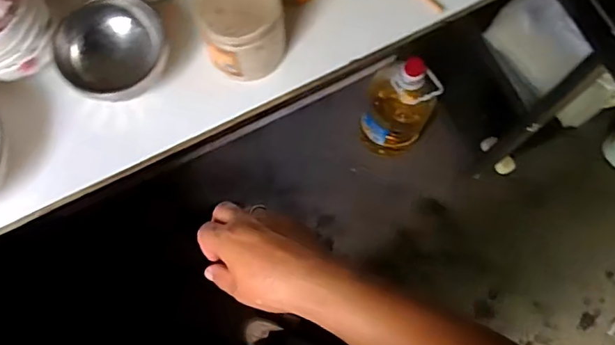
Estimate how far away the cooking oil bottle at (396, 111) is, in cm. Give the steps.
Edge pixels: (422, 59), (376, 151)
Actual span ≈ 24.1 cm
Apparent span = √((422 − 376)² + (151 − 59)²) = 103 px
Focal length ≈ 530 px
Depth = focal length × actual span ÷ apparent span = 530 × 24.1 ÷ 103 = 124.0 cm
